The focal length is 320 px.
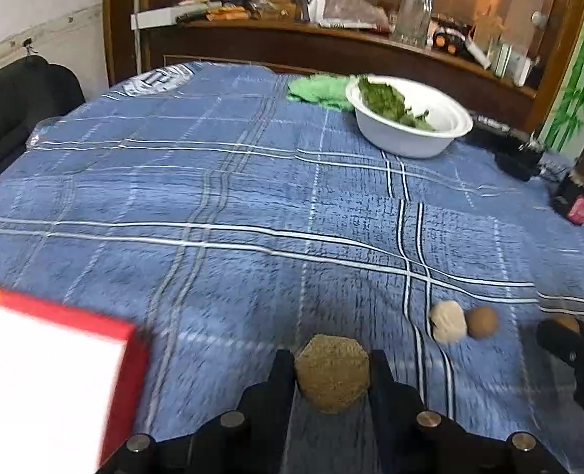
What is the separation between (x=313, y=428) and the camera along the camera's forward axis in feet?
0.407

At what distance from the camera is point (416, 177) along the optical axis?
0.282m

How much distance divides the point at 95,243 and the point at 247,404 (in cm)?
18.3

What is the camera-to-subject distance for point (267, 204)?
0.768 feet

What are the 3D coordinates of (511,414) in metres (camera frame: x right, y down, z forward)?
(0.118, 0.095, 0.123)

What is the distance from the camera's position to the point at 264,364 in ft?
0.480

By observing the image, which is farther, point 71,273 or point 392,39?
point 392,39

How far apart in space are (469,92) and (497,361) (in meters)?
0.614

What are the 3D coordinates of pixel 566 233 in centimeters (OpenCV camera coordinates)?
(29.1, -1.4, 25.0)

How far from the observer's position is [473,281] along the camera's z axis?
0.195 meters

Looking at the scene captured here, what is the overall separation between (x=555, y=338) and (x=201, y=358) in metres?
0.192

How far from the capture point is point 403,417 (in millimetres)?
67

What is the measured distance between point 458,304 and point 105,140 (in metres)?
0.385

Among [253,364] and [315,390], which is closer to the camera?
[315,390]

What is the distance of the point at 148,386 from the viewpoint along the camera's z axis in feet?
0.434

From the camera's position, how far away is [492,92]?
20.97 inches

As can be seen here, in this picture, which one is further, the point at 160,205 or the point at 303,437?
the point at 160,205

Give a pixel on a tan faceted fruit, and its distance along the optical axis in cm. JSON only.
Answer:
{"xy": [330, 379], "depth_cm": 9.4}
